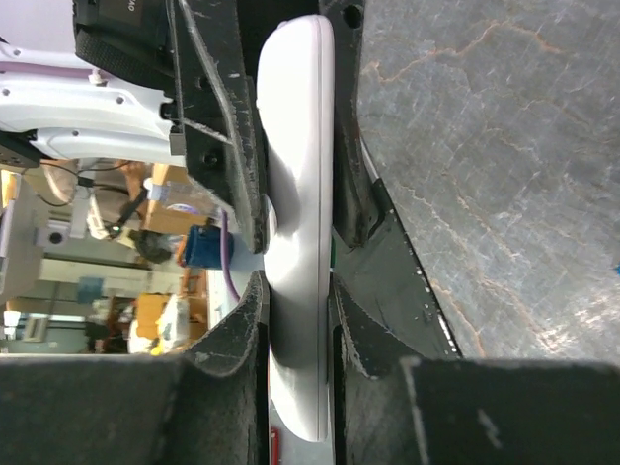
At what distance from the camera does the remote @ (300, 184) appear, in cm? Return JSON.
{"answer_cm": 10.6}
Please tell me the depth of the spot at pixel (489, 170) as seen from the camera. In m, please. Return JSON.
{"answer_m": 0.303}
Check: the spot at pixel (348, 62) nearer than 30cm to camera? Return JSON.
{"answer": true}
